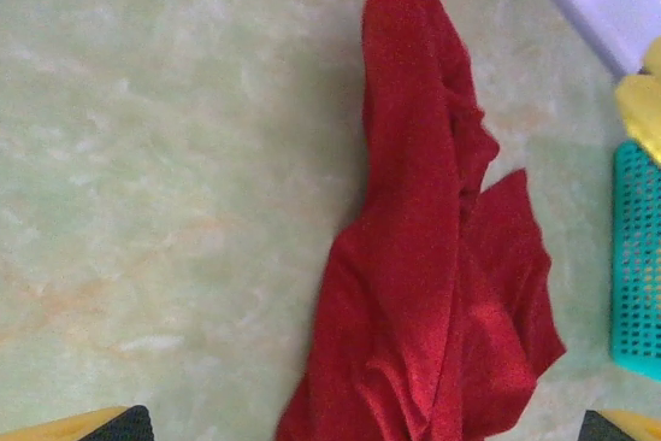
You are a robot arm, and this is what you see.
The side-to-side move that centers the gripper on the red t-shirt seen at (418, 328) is 3.2 cm to the right.
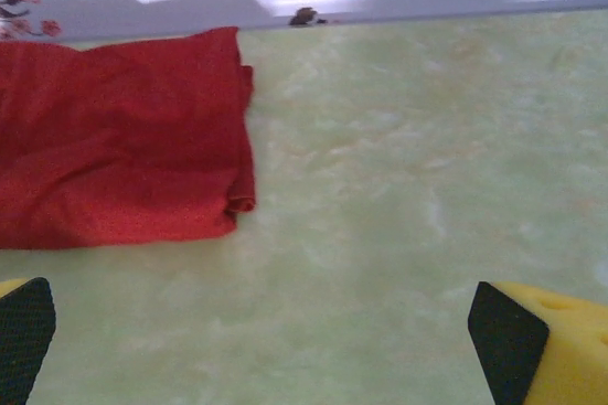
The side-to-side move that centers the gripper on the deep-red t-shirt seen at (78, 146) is 12.0 cm to the left.
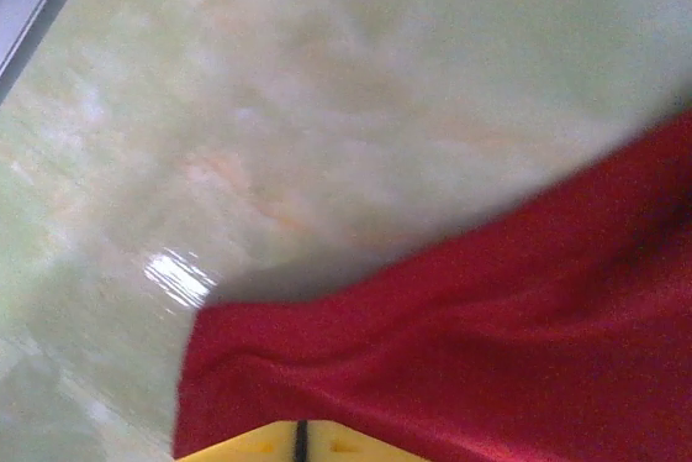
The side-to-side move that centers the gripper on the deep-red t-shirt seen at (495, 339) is 5.3 cm to the right.
